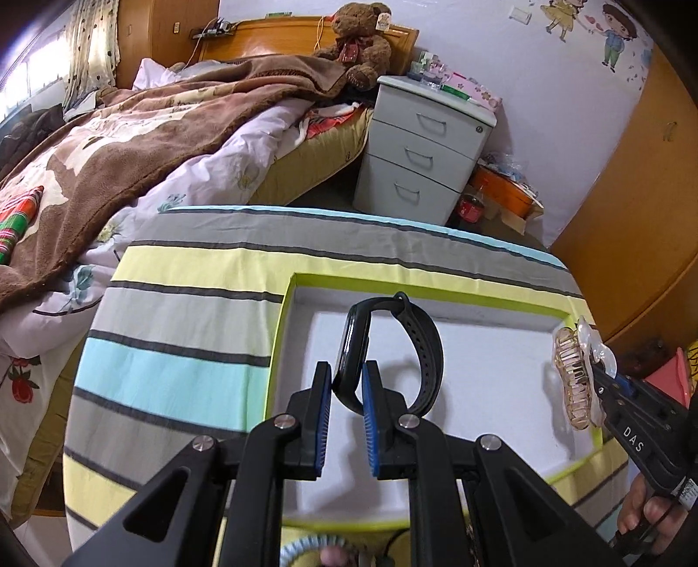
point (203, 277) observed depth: 19.9 cm.
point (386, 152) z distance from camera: 84.6 cm.
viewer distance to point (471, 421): 16.6 cm.
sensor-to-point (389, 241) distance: 25.8 cm.
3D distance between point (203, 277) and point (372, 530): 21.3 cm.
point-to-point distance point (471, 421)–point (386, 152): 91.8 cm.
